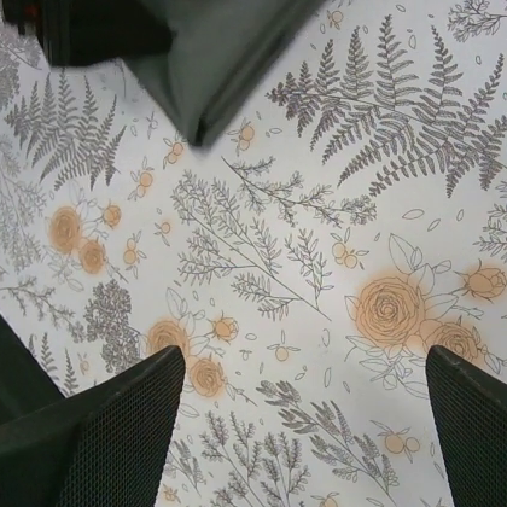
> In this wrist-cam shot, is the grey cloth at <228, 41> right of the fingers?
No
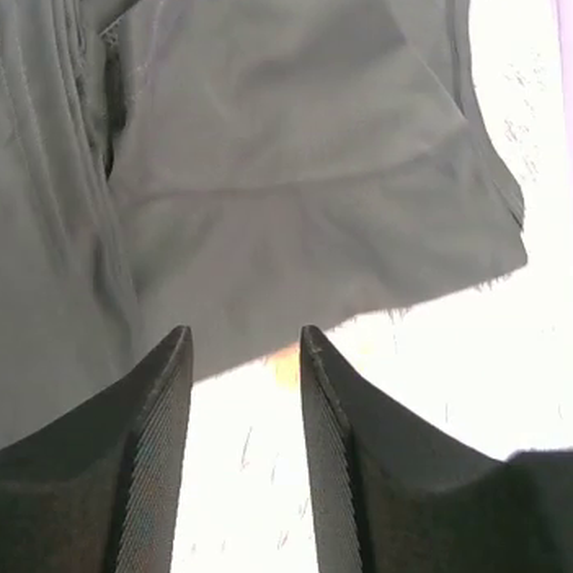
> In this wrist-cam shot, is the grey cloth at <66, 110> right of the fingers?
No
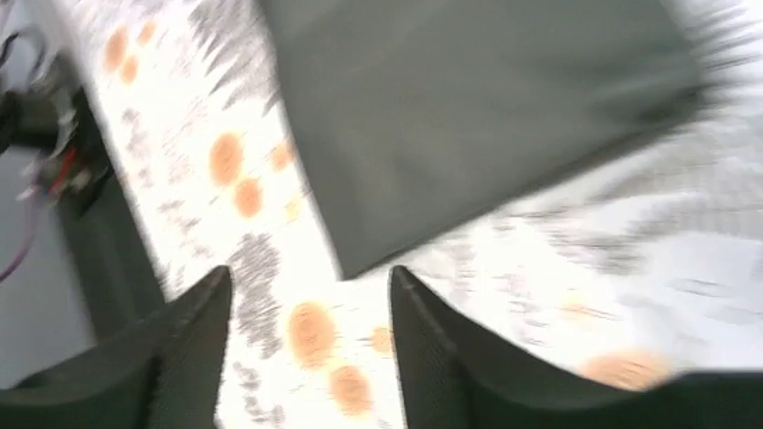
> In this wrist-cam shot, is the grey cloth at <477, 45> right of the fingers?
Yes
